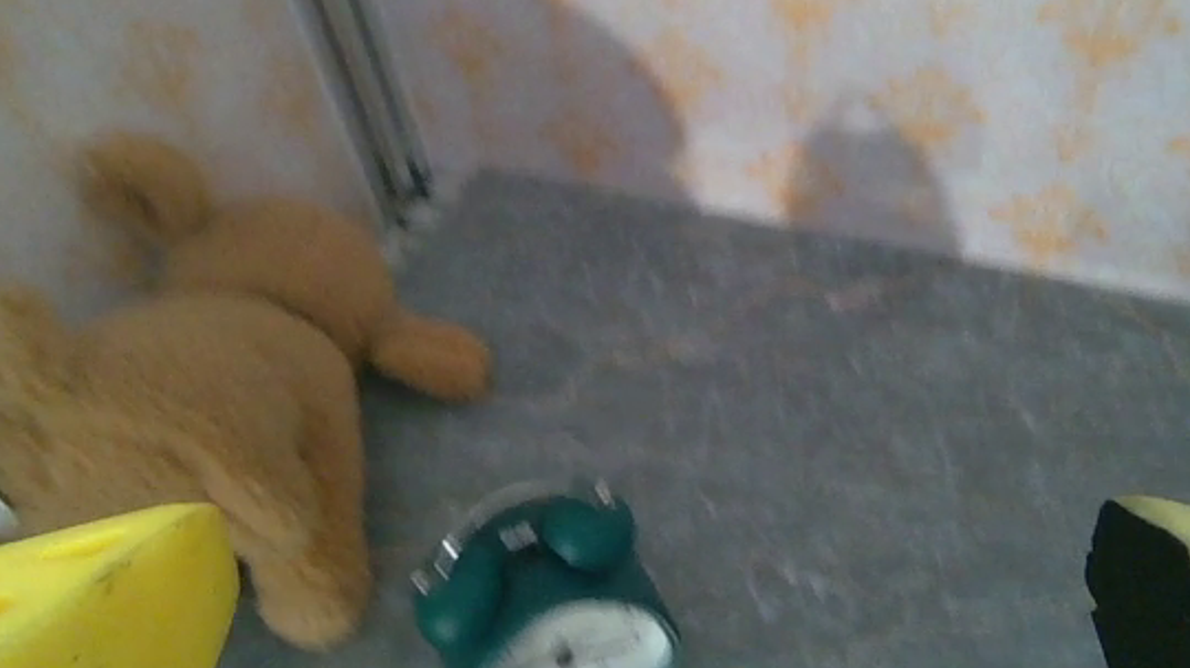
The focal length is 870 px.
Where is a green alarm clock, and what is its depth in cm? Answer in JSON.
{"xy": [541, 611], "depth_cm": 29.5}
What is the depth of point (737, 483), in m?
0.41
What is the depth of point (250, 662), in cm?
37.3
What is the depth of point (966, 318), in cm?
47.2
